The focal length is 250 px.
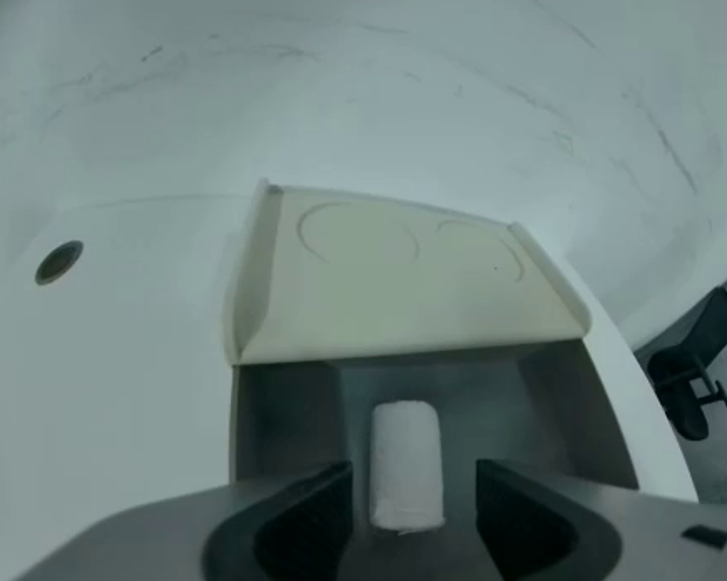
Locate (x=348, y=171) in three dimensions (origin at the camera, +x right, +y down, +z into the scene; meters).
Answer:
(-0.020, -0.138, 0.291)

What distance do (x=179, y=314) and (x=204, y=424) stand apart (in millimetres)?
88

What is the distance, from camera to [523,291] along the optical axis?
0.163 meters

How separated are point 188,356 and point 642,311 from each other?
1308 mm

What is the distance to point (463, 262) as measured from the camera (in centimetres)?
16.7

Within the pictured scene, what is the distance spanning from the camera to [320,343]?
0.111m

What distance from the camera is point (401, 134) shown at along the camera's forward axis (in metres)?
0.265

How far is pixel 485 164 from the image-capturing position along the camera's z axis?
0.293 metres

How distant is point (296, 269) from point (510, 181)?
32.1 cm

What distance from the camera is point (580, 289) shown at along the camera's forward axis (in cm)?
33.1

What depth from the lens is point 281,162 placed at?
0.898 ft

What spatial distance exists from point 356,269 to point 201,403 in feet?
0.410

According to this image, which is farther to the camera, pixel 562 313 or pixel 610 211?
pixel 610 211

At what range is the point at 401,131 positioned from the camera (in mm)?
262

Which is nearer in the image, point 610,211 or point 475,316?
point 475,316

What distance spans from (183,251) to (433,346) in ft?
0.768

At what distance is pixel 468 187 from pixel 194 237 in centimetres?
32.2

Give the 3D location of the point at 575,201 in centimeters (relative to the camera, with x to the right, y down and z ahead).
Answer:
(33.8, -16.7, 32.8)

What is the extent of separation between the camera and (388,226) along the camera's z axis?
6.99 inches

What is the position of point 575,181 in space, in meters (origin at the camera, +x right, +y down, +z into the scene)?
(0.312, -0.188, 0.302)

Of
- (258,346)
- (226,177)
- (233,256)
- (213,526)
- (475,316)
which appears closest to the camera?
(213,526)

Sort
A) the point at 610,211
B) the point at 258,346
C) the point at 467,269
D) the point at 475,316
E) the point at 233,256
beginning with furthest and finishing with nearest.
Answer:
the point at 610,211
the point at 233,256
the point at 467,269
the point at 475,316
the point at 258,346

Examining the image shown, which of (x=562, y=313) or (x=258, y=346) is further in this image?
(x=562, y=313)
